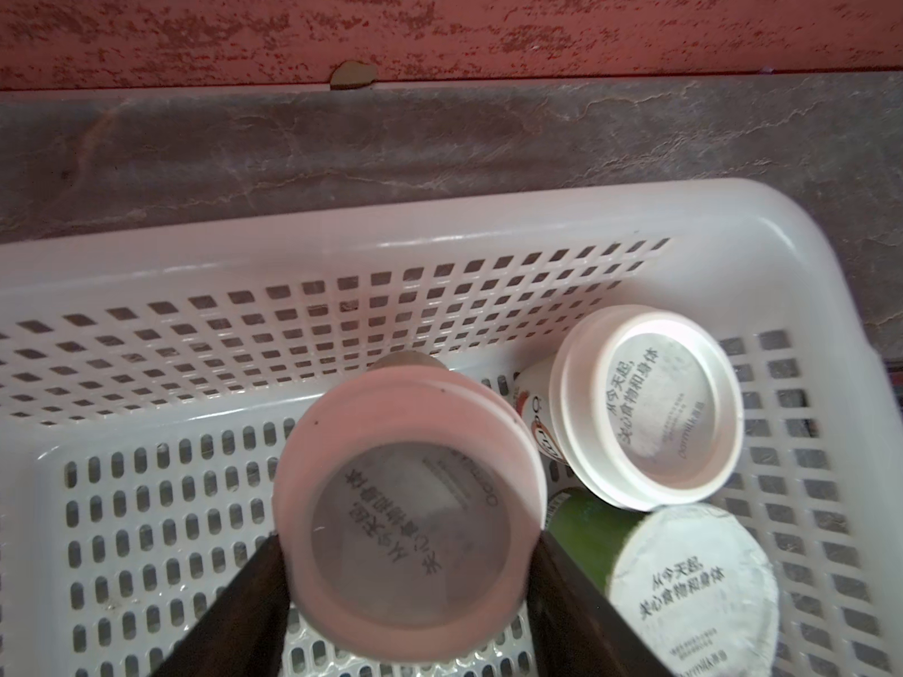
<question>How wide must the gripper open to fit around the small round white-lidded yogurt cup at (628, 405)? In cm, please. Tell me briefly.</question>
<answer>For the small round white-lidded yogurt cup at (628, 405), the width is 7 cm.</answer>
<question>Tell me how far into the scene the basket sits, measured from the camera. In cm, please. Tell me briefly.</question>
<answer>The basket sits 13 cm from the camera.</answer>
